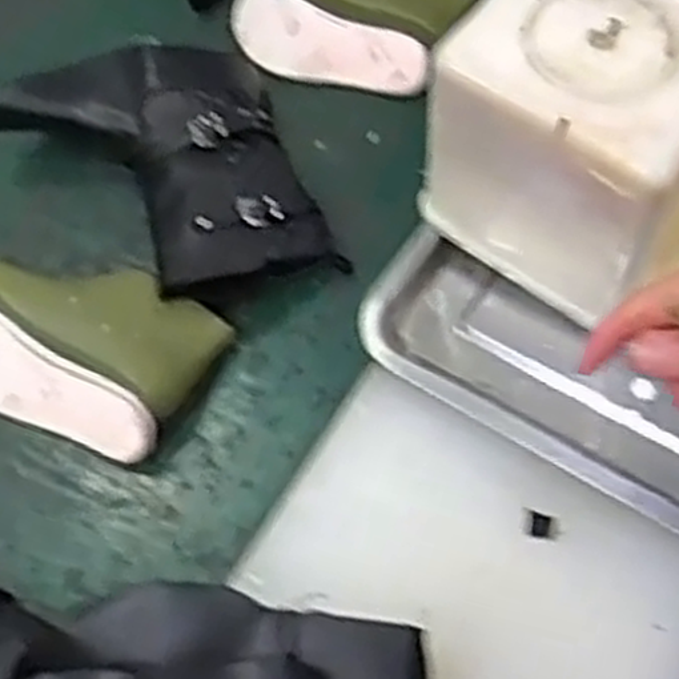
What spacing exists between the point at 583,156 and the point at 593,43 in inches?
2.64

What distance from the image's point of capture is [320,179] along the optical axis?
2.671ft

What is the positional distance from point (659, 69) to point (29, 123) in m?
0.486

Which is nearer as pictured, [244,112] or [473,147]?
[473,147]

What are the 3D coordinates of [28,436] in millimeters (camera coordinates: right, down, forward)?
(-200, 60, 734)

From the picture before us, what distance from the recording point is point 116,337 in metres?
0.707

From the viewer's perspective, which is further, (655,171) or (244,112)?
(244,112)

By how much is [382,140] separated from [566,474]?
1.059 feet

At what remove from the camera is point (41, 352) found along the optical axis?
2.337 feet

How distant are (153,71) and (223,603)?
44.0 cm

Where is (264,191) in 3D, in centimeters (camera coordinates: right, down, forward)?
(-5.3, -10.5, 75.6)

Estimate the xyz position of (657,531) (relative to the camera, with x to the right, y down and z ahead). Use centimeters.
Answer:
(17.6, 10.5, 59.5)

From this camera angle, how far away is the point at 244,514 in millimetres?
688

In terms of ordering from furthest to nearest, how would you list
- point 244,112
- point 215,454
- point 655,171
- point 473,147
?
point 244,112 > point 215,454 > point 473,147 > point 655,171

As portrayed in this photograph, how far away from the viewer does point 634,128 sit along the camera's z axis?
1.719 feet

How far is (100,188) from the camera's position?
0.819 meters

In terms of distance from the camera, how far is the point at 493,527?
2.025ft

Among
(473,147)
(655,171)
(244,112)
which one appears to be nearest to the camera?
(655,171)

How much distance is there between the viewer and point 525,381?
2.159 ft

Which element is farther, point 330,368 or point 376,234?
point 376,234

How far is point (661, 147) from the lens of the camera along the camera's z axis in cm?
52.0

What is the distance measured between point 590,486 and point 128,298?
324 millimetres

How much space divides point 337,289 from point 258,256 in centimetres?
6.3
